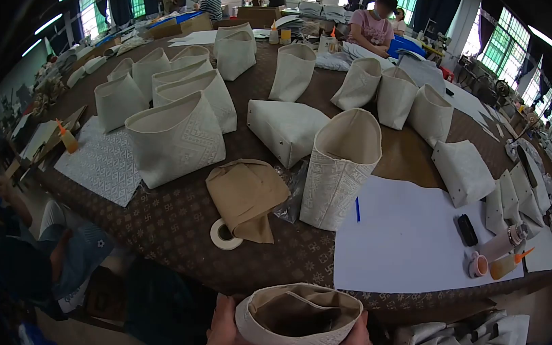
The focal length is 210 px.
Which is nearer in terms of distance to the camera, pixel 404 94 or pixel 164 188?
pixel 164 188

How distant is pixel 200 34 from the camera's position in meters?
1.47

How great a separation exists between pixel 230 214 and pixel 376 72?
2.619 ft

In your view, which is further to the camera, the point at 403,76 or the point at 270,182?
the point at 403,76

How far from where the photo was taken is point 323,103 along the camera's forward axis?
30.55 inches

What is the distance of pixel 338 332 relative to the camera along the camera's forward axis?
0.27m

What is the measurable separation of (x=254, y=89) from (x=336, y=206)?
0.65 meters

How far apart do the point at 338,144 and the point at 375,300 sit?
41.9 centimetres

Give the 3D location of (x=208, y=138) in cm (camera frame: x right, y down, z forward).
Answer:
(-16.4, -8.4, 48.4)

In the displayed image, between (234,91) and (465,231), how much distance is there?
101.9cm

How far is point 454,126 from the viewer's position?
0.82 meters

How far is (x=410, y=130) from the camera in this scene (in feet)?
2.34

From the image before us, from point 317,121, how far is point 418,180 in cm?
39.2

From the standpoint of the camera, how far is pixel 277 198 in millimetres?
439

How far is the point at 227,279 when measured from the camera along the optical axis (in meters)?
0.40

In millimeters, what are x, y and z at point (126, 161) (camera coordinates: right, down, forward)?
(-509, -45, 574)

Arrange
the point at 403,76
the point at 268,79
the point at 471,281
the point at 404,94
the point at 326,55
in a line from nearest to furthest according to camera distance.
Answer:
1. the point at 471,281
2. the point at 404,94
3. the point at 403,76
4. the point at 268,79
5. the point at 326,55

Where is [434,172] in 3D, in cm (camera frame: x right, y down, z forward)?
(57.0, -1.0, 59.7)

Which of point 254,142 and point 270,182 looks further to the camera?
point 254,142

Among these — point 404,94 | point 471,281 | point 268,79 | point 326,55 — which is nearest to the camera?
point 471,281

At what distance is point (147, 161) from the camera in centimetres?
45.5

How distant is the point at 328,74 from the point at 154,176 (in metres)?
0.95

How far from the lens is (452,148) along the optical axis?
531 mm
